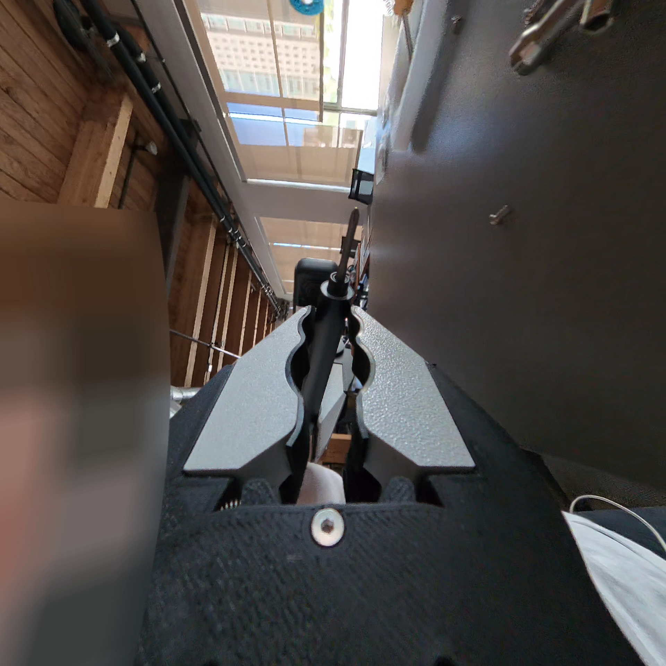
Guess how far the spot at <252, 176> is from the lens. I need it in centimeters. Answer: 477.9 centimeters.
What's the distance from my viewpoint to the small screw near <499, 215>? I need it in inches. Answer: 4.1 inches.
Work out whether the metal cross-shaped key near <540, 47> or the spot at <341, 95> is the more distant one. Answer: The spot at <341, 95>.
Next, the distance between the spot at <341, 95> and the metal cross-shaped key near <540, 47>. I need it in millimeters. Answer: 4586 millimeters.
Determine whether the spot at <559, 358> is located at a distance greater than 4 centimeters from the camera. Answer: Yes.
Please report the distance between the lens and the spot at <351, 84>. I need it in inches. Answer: 136.7 inches.
